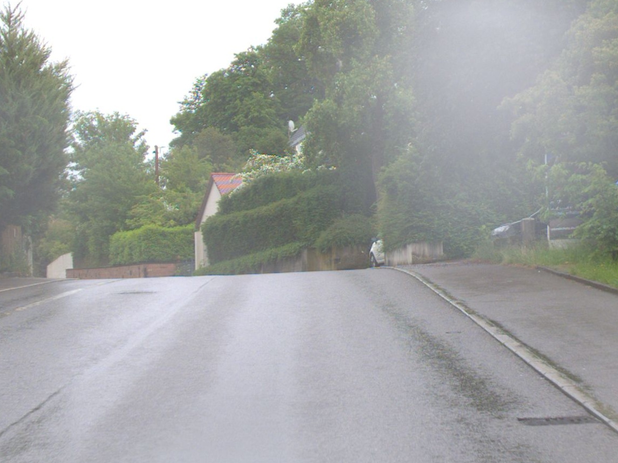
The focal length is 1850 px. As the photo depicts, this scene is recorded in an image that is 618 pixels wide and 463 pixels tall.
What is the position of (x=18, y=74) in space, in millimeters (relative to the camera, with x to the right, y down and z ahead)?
(-6447, -3451, 41223)

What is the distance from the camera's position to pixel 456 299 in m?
26.3

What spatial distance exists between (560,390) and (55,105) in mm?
28405

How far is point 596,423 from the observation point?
1246 centimetres

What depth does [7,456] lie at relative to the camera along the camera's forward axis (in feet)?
36.1

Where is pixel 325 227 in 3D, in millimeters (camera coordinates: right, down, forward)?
(654, -160, 75571)

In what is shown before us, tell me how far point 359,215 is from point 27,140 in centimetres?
3516

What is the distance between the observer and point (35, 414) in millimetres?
13353

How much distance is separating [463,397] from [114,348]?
6.20 m

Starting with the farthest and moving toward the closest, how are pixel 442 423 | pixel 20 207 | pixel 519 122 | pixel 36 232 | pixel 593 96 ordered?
pixel 36 232, pixel 20 207, pixel 519 122, pixel 593 96, pixel 442 423

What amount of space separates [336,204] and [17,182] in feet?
115

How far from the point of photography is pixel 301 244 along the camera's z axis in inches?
3041

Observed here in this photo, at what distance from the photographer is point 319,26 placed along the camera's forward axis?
7678cm

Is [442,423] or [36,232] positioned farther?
[36,232]

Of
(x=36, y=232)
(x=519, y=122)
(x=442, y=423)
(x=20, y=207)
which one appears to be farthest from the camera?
(x=36, y=232)

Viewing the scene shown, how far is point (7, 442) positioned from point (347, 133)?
6337cm

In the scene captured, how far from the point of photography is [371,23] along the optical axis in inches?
2893

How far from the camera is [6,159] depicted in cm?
4021

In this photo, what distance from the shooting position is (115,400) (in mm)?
14207

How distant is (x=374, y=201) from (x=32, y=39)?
35.1m

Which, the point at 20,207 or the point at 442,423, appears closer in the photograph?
the point at 442,423

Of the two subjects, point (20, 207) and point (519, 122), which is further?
point (20, 207)

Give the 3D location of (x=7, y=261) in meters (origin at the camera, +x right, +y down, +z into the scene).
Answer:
(-6.80, 0.67, 42.04)
